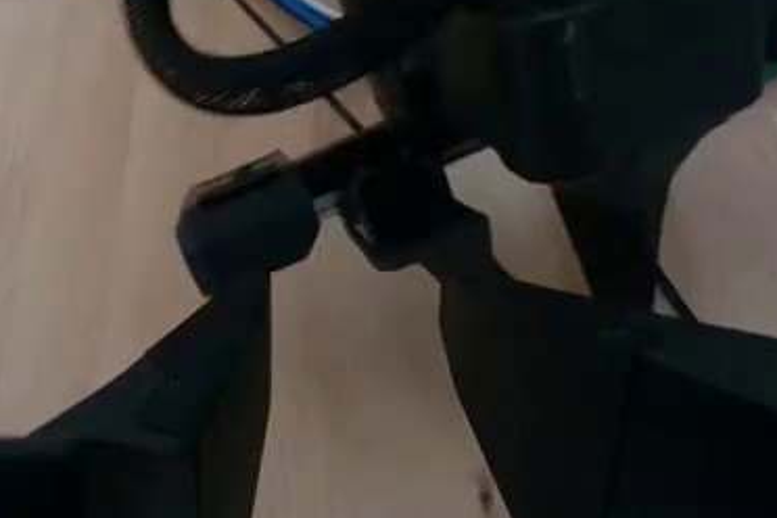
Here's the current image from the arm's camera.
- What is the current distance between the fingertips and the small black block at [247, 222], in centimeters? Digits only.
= 5.4
